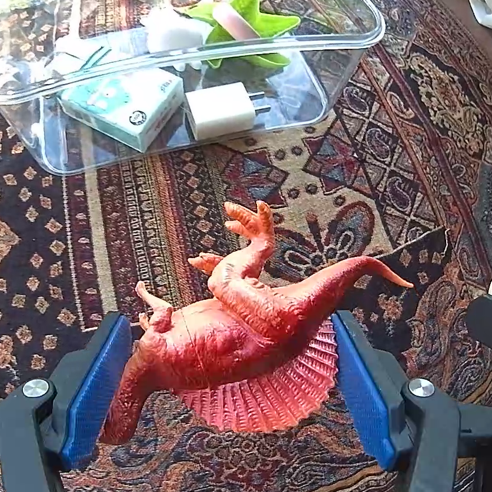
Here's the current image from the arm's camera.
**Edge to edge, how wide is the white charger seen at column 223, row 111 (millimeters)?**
Looks like 45 mm.

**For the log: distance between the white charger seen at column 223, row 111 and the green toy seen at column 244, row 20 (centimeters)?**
roughly 7.8 cm

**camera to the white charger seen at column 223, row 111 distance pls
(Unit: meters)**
The camera is 0.235 m from the white charger seen at column 223, row 111.

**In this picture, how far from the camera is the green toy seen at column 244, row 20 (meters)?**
0.239 m.

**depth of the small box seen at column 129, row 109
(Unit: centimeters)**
Its depth is about 21.9 cm.

